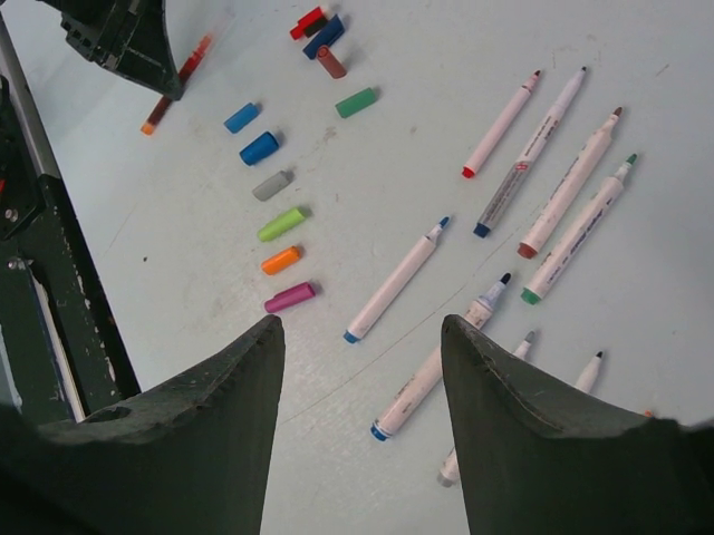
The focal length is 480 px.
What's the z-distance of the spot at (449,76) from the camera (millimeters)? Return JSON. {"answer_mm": 358}
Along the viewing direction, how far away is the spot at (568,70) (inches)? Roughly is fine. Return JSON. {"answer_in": 13}
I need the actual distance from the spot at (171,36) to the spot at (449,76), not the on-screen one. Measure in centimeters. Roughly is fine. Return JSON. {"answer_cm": 31}
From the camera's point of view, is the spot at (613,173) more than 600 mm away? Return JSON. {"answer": false}
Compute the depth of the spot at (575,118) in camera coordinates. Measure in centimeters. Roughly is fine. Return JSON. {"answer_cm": 32}
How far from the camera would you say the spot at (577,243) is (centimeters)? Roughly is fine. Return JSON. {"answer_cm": 30}
